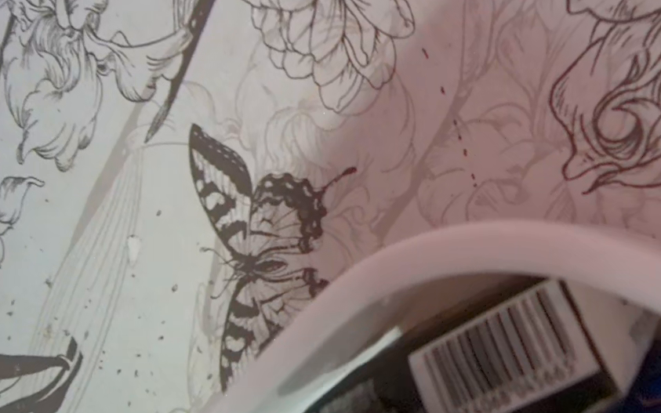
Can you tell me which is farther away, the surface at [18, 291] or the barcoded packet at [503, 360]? the surface at [18, 291]
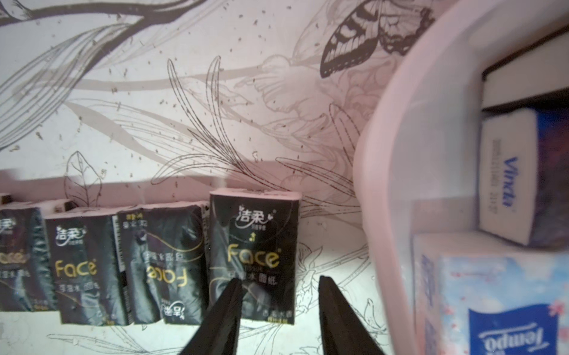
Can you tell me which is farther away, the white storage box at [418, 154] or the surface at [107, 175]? the surface at [107, 175]
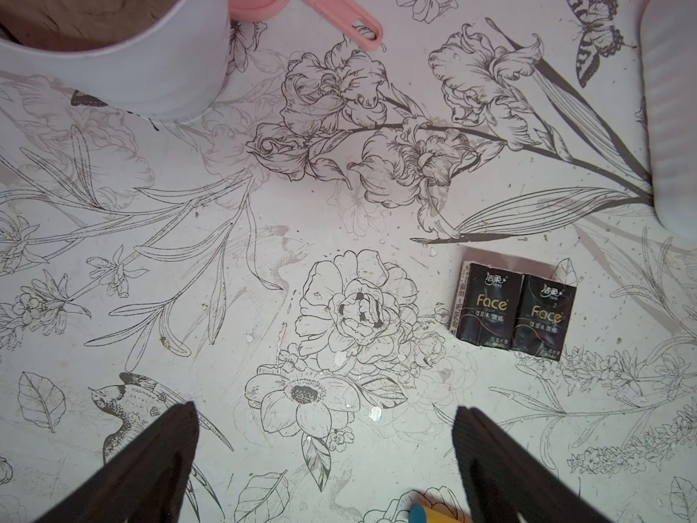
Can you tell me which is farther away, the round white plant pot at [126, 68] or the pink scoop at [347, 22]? the pink scoop
